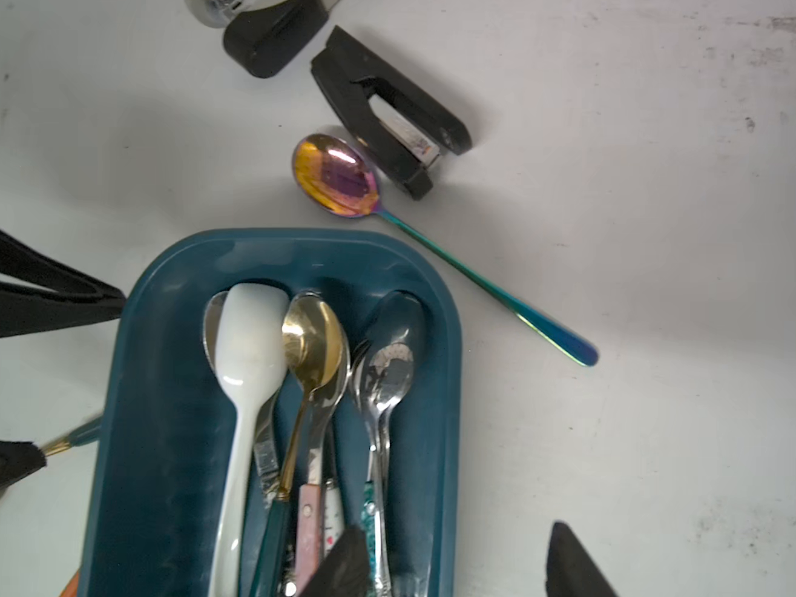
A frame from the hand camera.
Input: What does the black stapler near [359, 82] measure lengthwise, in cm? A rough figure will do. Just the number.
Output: 9
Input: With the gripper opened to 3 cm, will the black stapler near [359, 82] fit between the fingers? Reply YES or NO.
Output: NO
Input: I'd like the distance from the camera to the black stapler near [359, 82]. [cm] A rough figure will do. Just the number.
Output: 24
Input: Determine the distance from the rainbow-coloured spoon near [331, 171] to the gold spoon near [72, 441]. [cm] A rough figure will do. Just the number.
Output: 23
